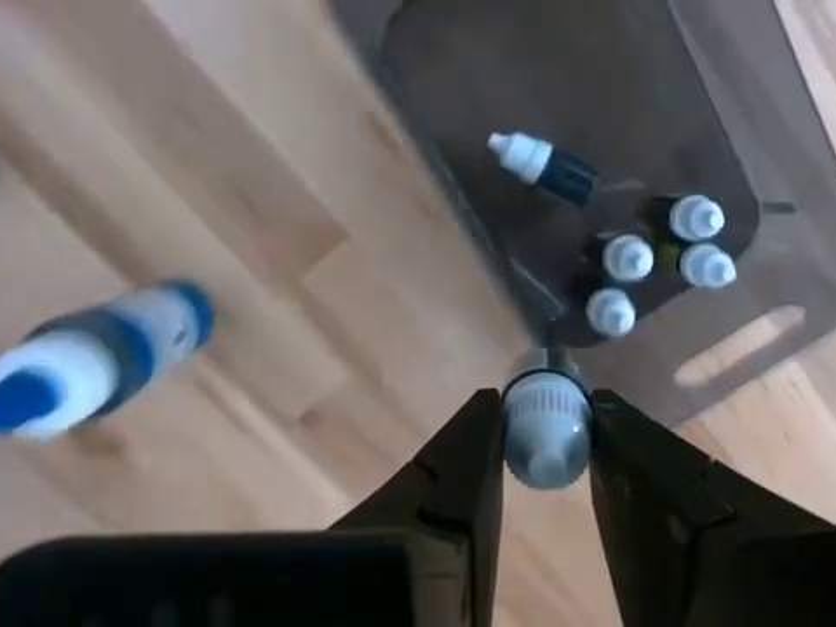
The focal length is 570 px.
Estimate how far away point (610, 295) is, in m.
0.237
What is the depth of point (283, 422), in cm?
26.9
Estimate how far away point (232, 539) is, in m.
0.035
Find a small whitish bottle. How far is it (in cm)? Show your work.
Pixel: (100, 350)
Endpoints: (58, 317), (100, 414)
Size in pixels = √((100 - 58)² + (414 - 317)²) = 106 px
True size ≈ 3.4 cm
Depth = focal length × true size / size in pixels = 570 × 3.4 / 106 = 18.3 cm
